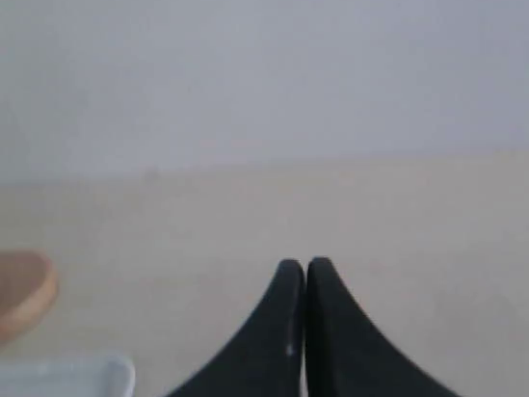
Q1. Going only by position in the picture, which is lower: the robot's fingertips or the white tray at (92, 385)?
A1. the white tray at (92, 385)

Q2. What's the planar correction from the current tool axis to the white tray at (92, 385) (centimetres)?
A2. left 15.5, down 20.3

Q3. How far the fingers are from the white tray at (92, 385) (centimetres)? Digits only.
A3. 31.0

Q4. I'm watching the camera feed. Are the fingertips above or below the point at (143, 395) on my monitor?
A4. above

